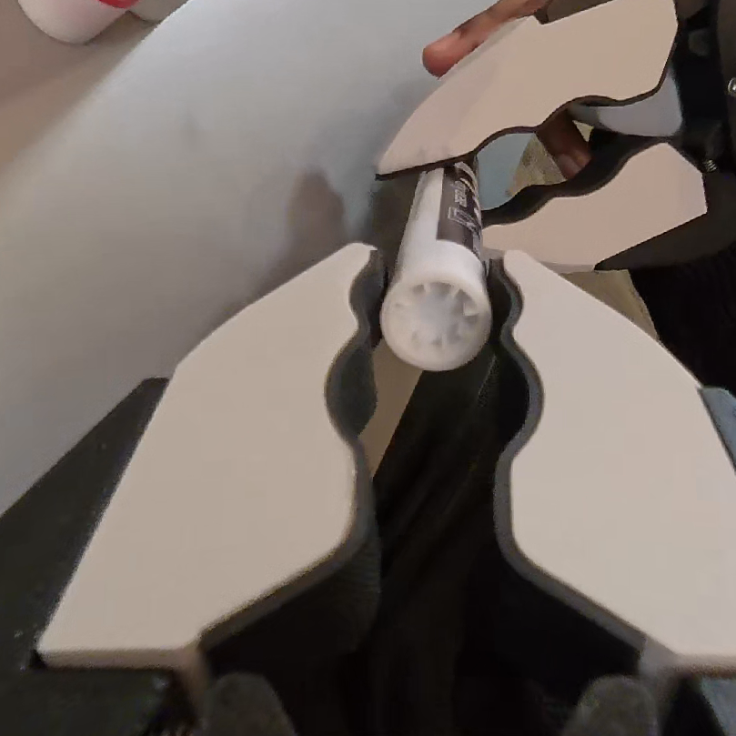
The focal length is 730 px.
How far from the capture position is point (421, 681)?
0.309 m

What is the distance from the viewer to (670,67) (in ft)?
0.677

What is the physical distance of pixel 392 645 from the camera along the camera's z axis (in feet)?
1.047

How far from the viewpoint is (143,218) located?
0.171 meters

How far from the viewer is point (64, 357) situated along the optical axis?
0.492ft

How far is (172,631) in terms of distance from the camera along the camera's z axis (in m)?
0.070

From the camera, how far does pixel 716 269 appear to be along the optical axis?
0.322 m

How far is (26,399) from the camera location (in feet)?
0.470
